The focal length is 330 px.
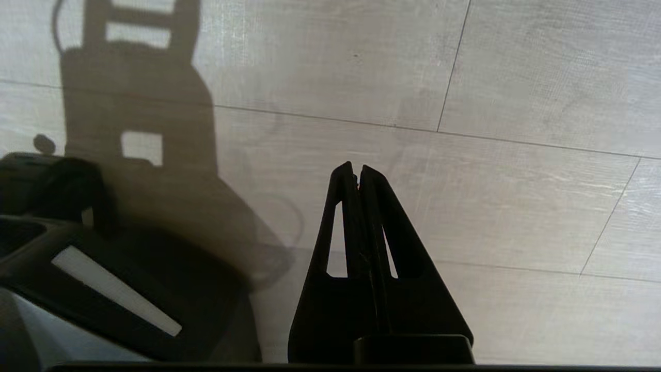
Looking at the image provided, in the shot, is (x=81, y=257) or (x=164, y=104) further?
(x=164, y=104)

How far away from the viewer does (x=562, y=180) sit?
45.9 cm

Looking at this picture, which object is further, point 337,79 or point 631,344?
point 631,344

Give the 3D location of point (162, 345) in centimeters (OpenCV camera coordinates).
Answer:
(-13.9, 13.3, 27.1)

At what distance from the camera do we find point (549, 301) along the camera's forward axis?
1.801 ft

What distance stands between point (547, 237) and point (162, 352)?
52.4 centimetres

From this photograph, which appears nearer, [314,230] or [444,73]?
[444,73]

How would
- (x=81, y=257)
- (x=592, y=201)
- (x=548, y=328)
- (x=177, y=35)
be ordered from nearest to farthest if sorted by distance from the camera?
1. (x=81, y=257)
2. (x=177, y=35)
3. (x=592, y=201)
4. (x=548, y=328)

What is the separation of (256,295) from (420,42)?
0.437m

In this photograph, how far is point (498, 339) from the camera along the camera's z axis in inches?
22.89

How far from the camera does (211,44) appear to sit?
0.384 metres

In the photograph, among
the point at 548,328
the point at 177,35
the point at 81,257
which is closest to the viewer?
the point at 81,257

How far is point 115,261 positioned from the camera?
28.6 cm

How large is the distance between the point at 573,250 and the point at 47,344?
2.109 ft

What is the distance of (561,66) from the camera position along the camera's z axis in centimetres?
39.8

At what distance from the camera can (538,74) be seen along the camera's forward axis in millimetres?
401

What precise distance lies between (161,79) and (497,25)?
40.2 cm

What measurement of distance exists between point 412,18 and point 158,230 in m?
0.444

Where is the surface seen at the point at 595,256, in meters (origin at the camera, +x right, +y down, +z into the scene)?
(0.417, 0.111, 0.512)

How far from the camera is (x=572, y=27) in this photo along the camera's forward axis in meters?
0.380

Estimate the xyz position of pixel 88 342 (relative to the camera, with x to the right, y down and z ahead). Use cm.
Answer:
(-17.6, 11.4, 23.7)

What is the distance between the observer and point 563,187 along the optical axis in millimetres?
464

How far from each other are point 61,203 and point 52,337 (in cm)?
20.4
